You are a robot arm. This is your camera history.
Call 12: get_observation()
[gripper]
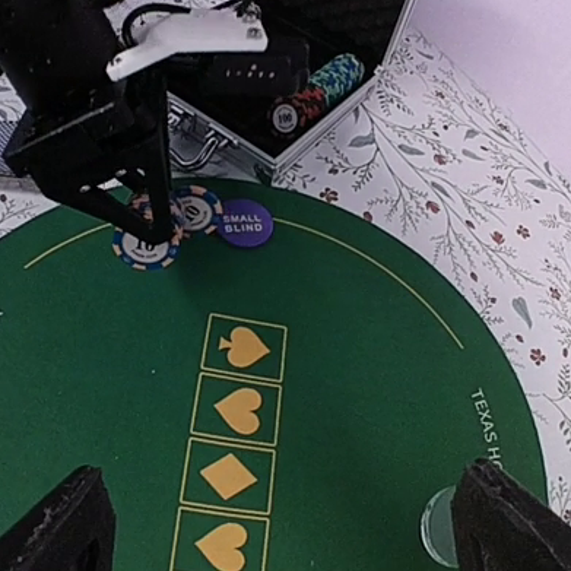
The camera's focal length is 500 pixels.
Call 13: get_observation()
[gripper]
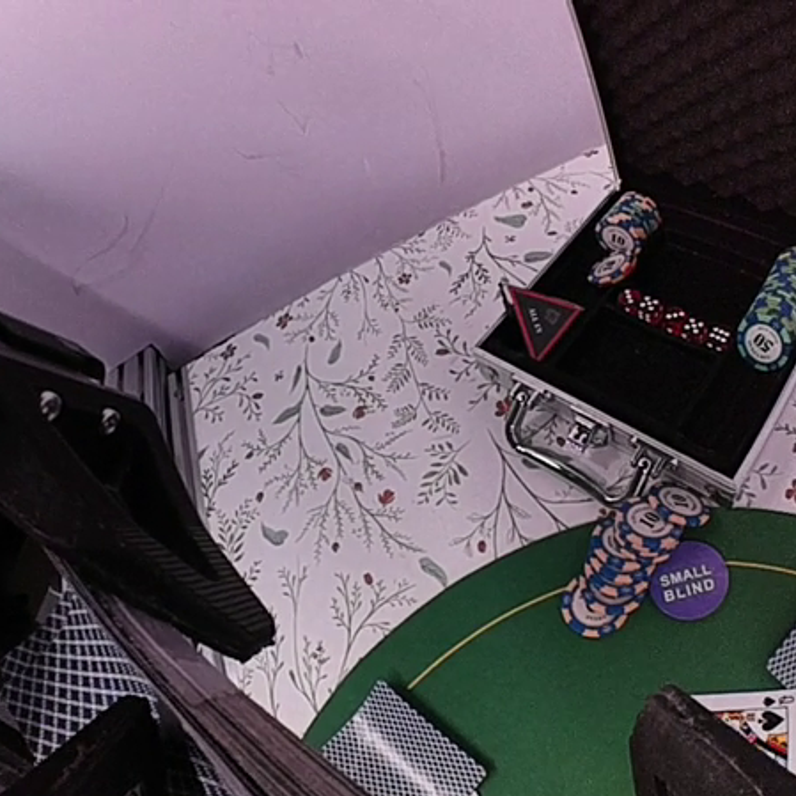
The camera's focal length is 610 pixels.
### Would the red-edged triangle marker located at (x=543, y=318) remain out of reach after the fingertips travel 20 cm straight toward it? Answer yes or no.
Yes

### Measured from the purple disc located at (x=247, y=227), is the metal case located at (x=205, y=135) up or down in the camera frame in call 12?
Up

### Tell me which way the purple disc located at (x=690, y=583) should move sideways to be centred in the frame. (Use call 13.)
Left

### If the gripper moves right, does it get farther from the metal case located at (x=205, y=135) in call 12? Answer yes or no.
Yes

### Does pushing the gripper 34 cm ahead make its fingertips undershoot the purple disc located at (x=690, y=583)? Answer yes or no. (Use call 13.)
No

